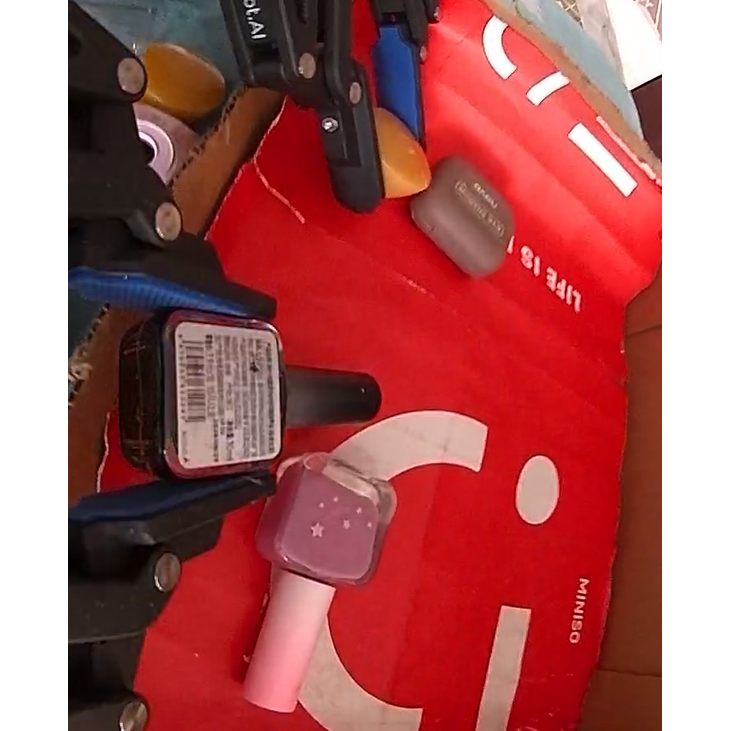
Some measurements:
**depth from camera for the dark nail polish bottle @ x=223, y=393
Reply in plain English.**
It's 0.101 m away.

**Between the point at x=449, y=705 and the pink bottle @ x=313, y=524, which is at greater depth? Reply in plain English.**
The point at x=449, y=705, by depth.

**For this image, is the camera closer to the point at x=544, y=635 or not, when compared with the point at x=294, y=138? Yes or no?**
No

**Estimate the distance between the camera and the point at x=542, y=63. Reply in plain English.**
Maybe 0.221 m.

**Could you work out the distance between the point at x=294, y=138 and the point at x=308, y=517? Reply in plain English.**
It comes to 0.133 m.

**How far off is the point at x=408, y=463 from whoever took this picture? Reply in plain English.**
0.180 m from the camera.

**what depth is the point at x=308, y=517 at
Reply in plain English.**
0.134 m from the camera.

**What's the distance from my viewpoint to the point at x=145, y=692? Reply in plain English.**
I'd estimate 0.111 m.

